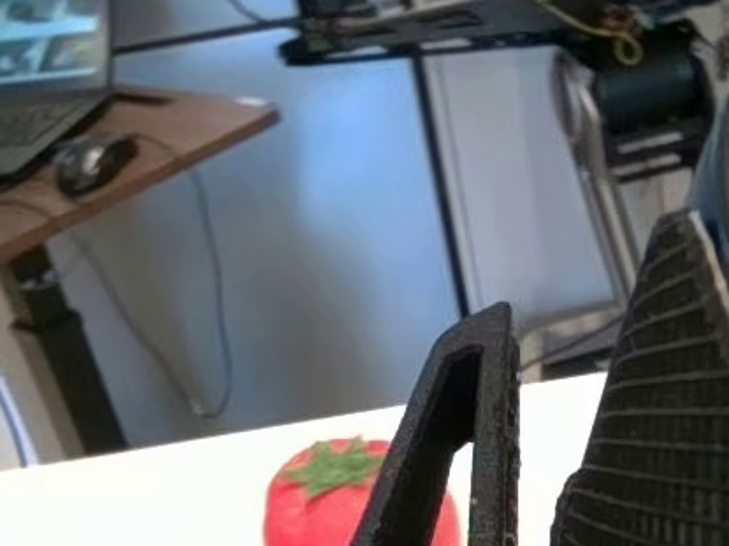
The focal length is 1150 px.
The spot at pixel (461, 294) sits 5.9 ft from the camera.
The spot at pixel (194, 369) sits 5.8 ft from the camera.
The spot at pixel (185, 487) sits 1.8 ft from the camera.
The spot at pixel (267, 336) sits 5.9 ft from the camera.
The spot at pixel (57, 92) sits 4.4 ft from the camera.
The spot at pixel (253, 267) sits 5.7 ft from the camera.
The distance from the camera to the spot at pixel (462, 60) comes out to 5.4 ft.
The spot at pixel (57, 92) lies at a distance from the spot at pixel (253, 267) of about 1.6 ft.
